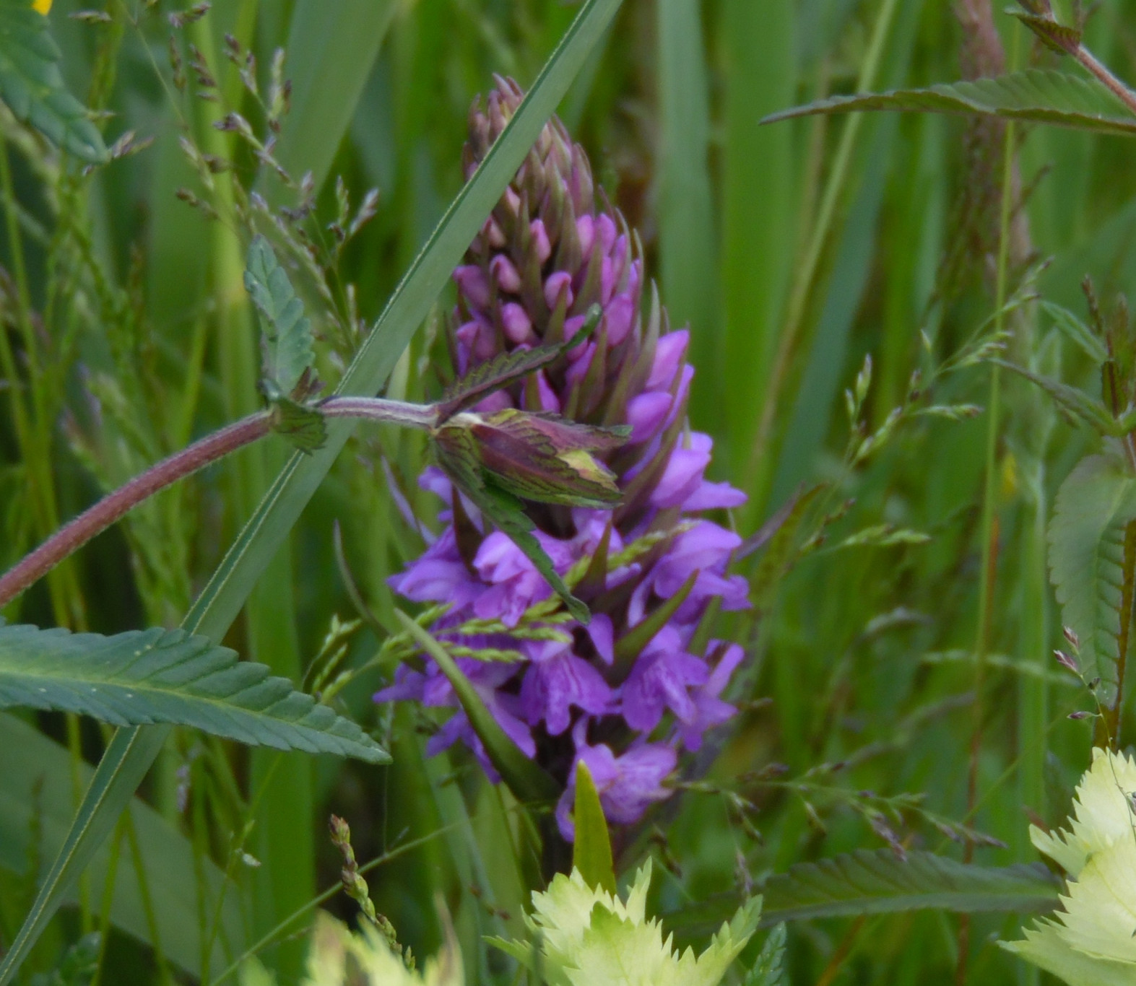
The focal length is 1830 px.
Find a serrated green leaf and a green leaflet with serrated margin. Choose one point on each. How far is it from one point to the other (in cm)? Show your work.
Serrated green leaf: at (902, 887), depth ≈ 23.5 cm
Green leaflet with serrated margin: at (279, 320), depth ≈ 21.5 cm
Gap across the image ≈ 10.5 cm
Depth gap = 23.5 - 21.5 = 2.0 cm
Total distance = √(gap across the image² + depth gap²) = √(10.5² + 2.0²) = 10.7 cm
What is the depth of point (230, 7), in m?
0.346
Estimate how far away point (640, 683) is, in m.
0.268
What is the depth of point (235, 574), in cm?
22.9
